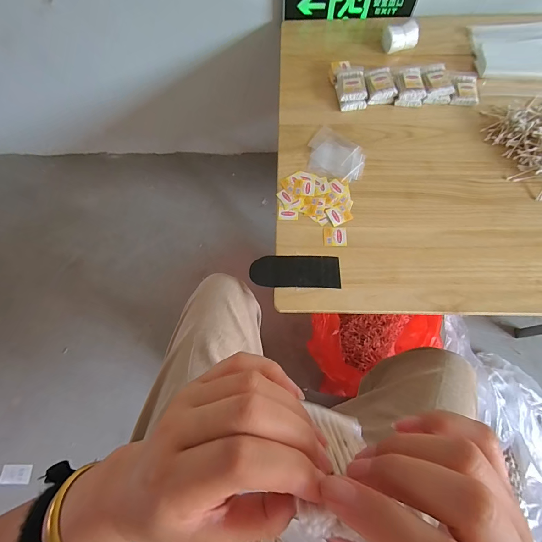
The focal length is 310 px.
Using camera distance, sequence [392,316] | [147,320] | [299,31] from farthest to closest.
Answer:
[147,320] → [392,316] → [299,31]

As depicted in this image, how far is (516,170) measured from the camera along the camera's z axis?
624 mm

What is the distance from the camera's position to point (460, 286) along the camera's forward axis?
55.9 centimetres

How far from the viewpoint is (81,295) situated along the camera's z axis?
3.697 feet

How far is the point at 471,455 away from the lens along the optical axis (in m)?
0.13

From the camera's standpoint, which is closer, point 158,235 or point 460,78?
point 460,78

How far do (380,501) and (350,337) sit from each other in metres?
0.85

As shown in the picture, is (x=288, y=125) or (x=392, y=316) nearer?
(x=288, y=125)

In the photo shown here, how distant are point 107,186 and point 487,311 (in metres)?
1.31

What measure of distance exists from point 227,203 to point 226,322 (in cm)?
76.8

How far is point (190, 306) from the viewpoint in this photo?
56.9 cm

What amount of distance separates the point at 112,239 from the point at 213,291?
31.81 inches

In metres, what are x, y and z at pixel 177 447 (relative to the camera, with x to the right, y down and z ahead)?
(-0.043, 0.080, 0.140)

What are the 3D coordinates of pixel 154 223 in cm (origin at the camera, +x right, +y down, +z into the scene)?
(-45.5, -18.7, 119.3)

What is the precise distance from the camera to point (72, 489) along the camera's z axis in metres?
0.21

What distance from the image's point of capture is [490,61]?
0.70 m

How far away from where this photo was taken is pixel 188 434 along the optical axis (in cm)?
14.1

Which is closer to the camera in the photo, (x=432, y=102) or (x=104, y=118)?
(x=432, y=102)

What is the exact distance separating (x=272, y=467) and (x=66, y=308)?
123.8 cm

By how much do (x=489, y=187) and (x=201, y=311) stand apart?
61.5 centimetres

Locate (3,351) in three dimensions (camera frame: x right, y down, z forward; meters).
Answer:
(-0.926, 0.277, 1.060)

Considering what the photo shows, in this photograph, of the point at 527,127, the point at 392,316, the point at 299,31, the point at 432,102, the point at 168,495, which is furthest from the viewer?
the point at 392,316

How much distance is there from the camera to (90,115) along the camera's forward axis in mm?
1184
